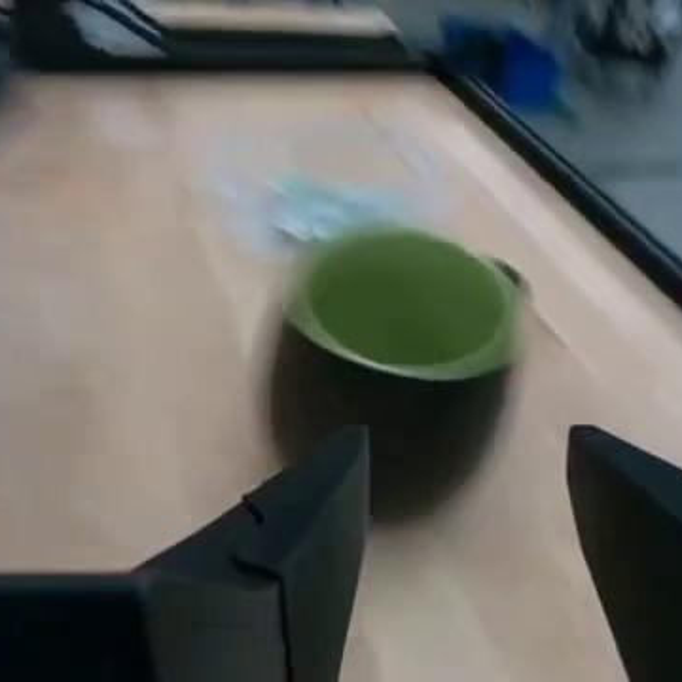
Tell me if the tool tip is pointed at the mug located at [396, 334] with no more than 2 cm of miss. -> Nope
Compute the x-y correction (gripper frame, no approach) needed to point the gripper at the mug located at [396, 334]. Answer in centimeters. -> Left by 1.4 cm and down by 3.0 cm
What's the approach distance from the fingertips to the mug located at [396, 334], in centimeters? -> 14.5 cm
